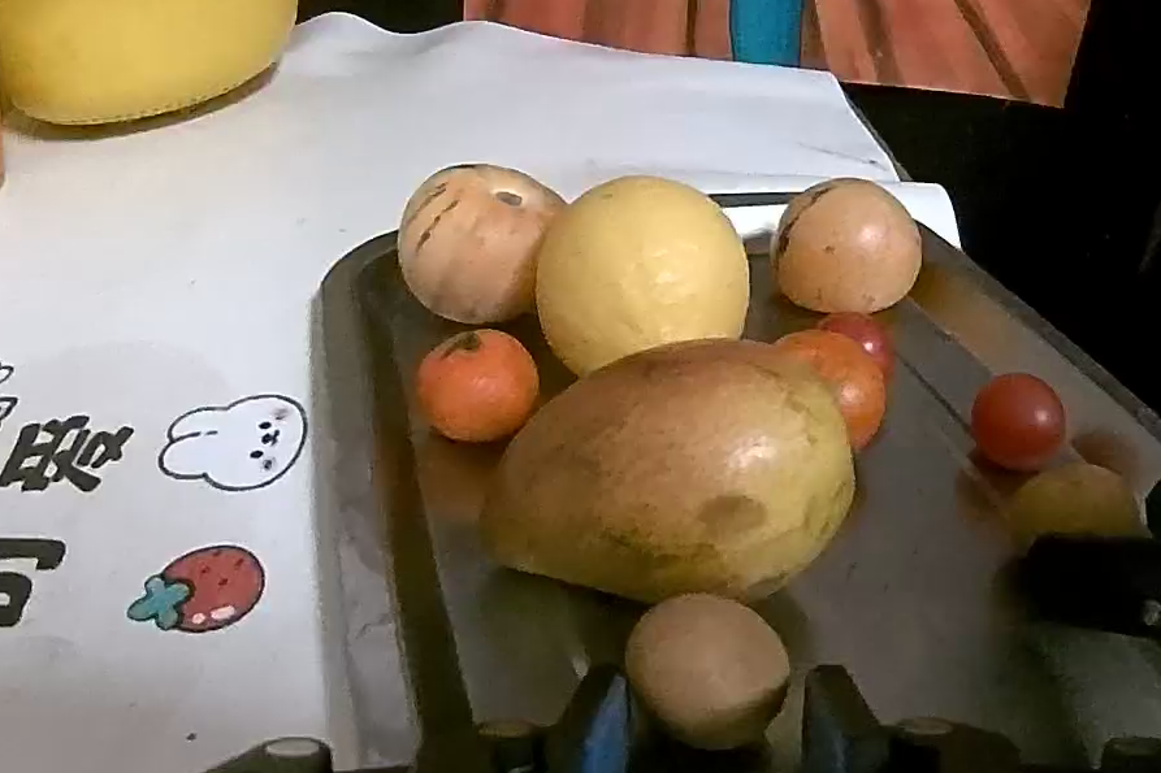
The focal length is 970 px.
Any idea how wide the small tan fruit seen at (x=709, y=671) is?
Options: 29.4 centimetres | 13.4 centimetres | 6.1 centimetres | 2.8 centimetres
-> 2.8 centimetres
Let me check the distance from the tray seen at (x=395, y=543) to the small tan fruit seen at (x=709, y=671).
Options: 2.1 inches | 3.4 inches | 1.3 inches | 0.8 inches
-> 3.4 inches
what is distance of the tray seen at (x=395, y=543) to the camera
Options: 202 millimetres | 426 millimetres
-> 202 millimetres
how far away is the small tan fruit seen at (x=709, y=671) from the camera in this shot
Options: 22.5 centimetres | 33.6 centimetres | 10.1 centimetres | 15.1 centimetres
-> 15.1 centimetres
